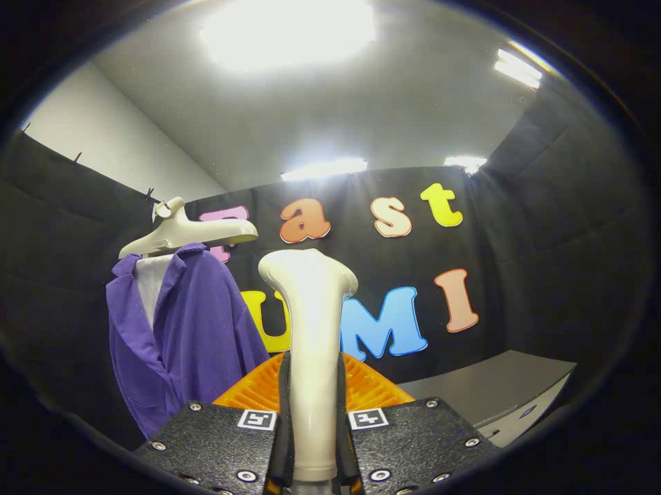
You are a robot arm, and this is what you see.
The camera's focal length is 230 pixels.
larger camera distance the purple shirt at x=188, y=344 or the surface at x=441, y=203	The surface at x=441, y=203
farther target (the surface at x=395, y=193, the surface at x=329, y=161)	The surface at x=329, y=161
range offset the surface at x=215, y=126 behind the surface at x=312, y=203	73 centimeters
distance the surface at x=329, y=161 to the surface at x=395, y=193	207 centimeters
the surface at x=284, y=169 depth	290 centimeters
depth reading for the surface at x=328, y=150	256 centimeters
